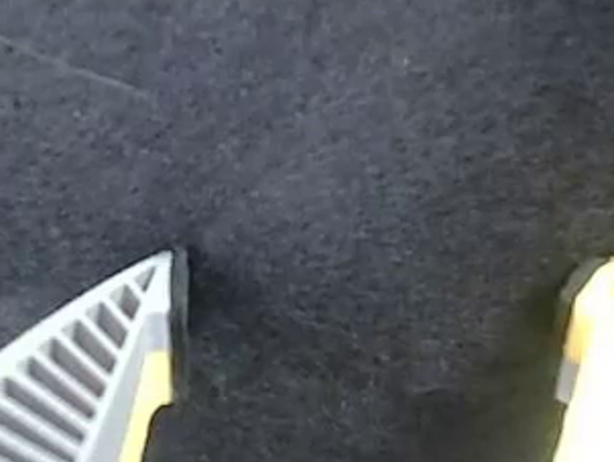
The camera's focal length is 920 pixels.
- the surface at (269,161) depth: 135 millimeters.
- depth to the surface at (55,19): 129 millimeters.
- the surface at (460,387) camera depth: 148 millimeters.
- the surface at (59,49) camera distance: 131 millimeters.
- camera range to the surface at (214,184): 138 millimeters.
- the surface at (460,440) z-depth: 154 millimeters.
